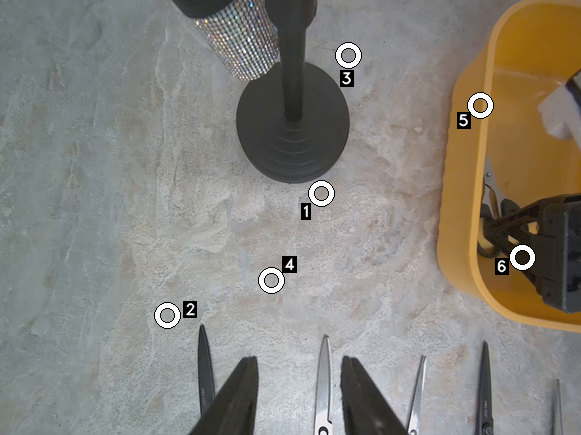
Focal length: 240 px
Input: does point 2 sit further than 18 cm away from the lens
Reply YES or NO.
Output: YES
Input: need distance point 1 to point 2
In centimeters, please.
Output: roughly 18.2 cm
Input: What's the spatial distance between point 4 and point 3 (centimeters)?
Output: roughly 22.5 cm
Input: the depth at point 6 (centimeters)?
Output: roughly 18.0 cm
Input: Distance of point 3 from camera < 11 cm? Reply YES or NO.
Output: NO
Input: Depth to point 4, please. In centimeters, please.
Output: roughly 23.5 cm
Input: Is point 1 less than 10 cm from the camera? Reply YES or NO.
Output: NO
